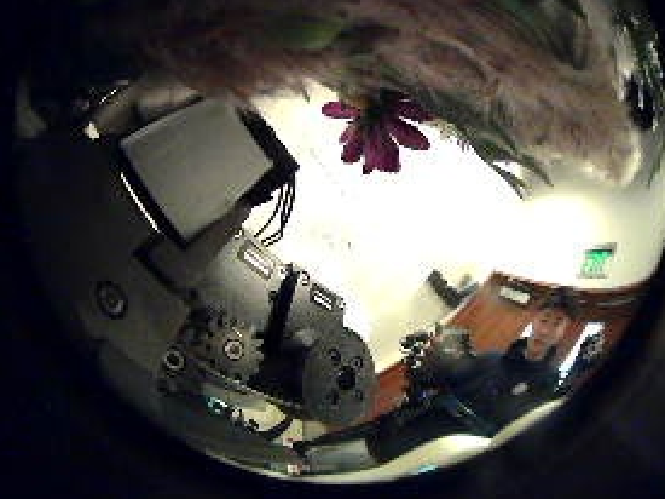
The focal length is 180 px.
What's the depth to the spot at pixel (409, 236)? Answer: roughly 1.26 m
What's the depth of the spot at pixel (460, 262) in this frame? Answer: roughly 1.36 m
What is the distance between the camera and the spot at pixel (424, 209)? Answer: roughly 1.22 m
